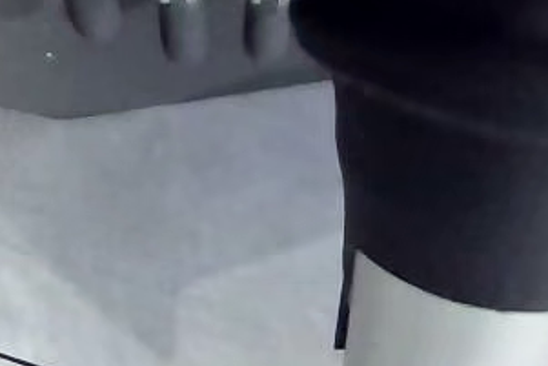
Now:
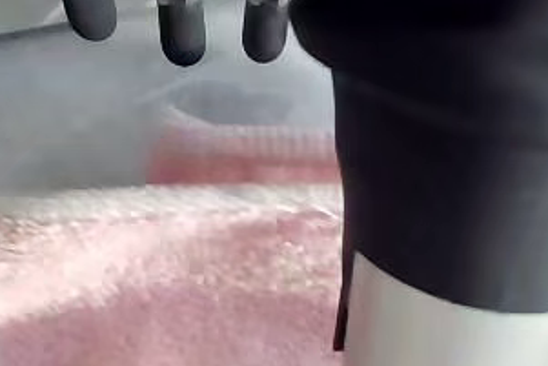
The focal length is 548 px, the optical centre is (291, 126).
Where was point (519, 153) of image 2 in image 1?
on the gripper
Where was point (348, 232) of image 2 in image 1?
on the gripper
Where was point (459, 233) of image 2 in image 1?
on the gripper
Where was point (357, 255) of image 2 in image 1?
on the gripper
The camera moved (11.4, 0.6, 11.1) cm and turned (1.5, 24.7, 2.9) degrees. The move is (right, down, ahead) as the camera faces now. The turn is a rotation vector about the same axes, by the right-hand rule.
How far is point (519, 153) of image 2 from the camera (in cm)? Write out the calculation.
In image 1: it moves with the camera, so can't triangulate
Depth by eye ≈ 5.8 cm
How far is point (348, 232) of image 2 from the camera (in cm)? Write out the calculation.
In image 1: it moves with the camera, so can't triangulate
Depth by eye ≈ 8.0 cm
